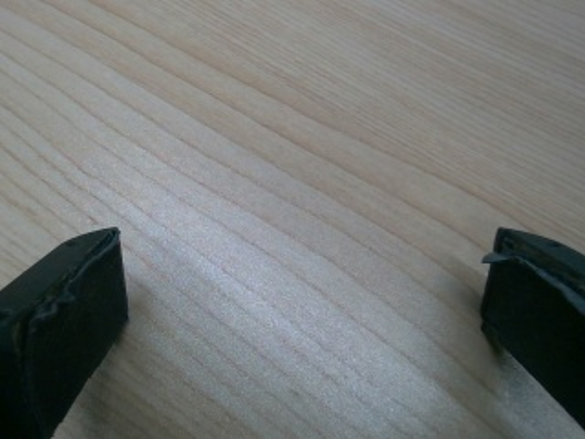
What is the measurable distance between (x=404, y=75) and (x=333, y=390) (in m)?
0.105

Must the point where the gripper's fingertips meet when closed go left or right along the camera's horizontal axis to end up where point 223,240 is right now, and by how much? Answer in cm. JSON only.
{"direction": "left", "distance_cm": 2.1}

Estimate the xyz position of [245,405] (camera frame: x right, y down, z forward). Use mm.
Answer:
(-11, 42, 90)

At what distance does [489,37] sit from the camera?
0.149 m

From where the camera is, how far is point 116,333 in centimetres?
9.2

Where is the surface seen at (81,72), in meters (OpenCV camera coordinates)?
(-0.074, -0.052, 0.135)

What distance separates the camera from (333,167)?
121 mm

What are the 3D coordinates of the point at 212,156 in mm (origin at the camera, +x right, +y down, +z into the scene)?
(-25, -19, 121)

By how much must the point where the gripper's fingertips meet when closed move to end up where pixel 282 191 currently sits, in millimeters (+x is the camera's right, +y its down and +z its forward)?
(-5, -15, 3)

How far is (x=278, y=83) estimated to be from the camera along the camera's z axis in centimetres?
13.5

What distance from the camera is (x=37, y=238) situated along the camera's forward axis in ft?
0.348

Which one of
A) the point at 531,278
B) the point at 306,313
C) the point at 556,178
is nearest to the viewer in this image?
the point at 531,278

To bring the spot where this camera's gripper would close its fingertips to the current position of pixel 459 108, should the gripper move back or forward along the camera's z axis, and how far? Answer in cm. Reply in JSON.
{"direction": "forward", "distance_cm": 2.0}

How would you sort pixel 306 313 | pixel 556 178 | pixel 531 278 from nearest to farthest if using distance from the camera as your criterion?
1. pixel 531 278
2. pixel 306 313
3. pixel 556 178

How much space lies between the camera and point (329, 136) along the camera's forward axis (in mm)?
126

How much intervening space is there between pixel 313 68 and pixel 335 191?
0.164 ft

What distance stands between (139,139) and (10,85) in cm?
5.5

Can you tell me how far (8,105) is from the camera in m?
0.127

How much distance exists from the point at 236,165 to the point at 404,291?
0.060 meters

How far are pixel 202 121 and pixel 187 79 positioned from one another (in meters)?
0.020

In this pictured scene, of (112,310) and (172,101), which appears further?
(172,101)

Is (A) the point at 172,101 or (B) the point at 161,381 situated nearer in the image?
(B) the point at 161,381

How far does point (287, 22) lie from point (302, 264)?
0.316 ft

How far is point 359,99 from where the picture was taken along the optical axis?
13.3 cm

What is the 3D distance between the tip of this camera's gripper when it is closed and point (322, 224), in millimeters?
8

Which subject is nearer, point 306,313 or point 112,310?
point 112,310

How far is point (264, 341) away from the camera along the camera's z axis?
97 millimetres
